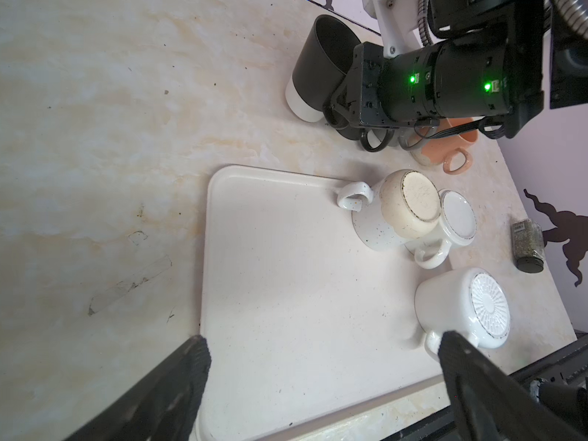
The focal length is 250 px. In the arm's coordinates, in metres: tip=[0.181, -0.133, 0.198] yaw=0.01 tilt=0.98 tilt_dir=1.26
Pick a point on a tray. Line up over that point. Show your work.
Tray: at (272, 304)
Going straight down, the gripper lands at: (241, 342)
Offset right in the image ≈ 0.029 m
Offset up in the image ≈ 0.035 m
Image right, in the arm's axes = (cos(yaw), sin(yaw)) = (cos(0.01), sin(0.01)) = (1.000, 0.010)
Image up, in the arm's axes = (-sin(yaw), cos(yaw)) = (-0.010, 1.000)
Move = offset right * image right + offset up * image up = 0.029 * (1.000, 0.010) + 0.035 * (-0.010, 1.000) = (0.029, 0.035) m
New position = tip + move = (0.181, -0.133) + (0.029, 0.035) = (0.210, -0.098) m
Length of the move = sqrt(0.029^2 + 0.035^2) = 0.045 m
Lined up before moving (within 0.02 m)? 0.045 >= 0.02, so no
